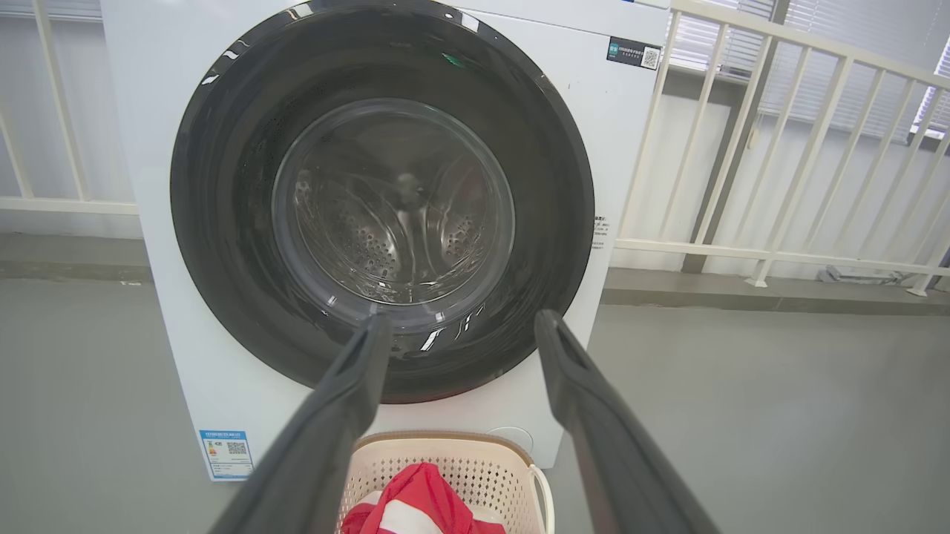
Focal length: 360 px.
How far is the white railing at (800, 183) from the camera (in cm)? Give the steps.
True size ≈ 92.2 cm
Edge pixels: (782, 261), (833, 42)
Size in pixels = √((833 − 782)² + (261 − 42)²) = 225 px
Distance from the camera = focal length × true size ÷ size in pixels = 360 × 92.2 ÷ 225 = 147.5 cm
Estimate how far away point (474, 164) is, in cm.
45.6
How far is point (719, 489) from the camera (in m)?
0.680
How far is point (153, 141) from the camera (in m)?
0.381
